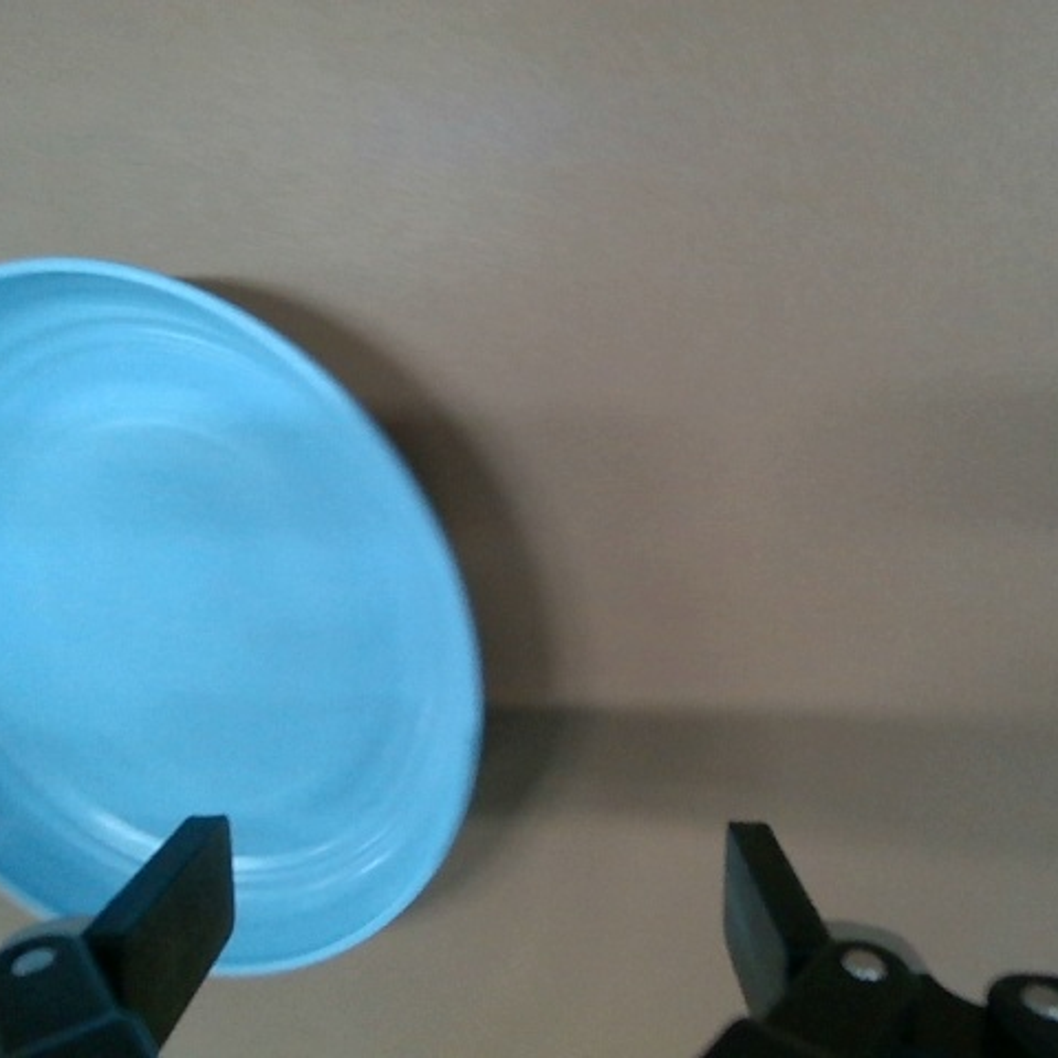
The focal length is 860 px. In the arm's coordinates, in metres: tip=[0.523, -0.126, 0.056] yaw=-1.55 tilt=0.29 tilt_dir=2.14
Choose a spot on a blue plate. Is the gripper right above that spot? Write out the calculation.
Blue plate: at (122, 620)
Where the gripper would land: (561, 695)
Gap right in the picture ≈ -0.128 m
Gap up in the picture ≈ 0.013 m
Picture right, in the arm's axes = (cos(yaw), sin(yaw)) = (cos(-1.55), sin(-1.55)) = (0.021, -1.000)
Picture up, in the arm's axes = (-sin(yaw), cos(yaw)) = (1.000, 0.021)
Move = gap right * picture right + gap up * picture up = -0.128 * (0.021, -1.000) + 0.013 * (1.000, 0.021) = (0.010, 0.128) m
Goal = tip + move = (0.523, -0.126) + (0.010, 0.128) = (0.533, 0.002) m
Length of the move = sqrt(0.010^2 + 0.128^2) = 0.128 m
Lined up (within 0.02 m)? 0.128 >= 0.02, so no
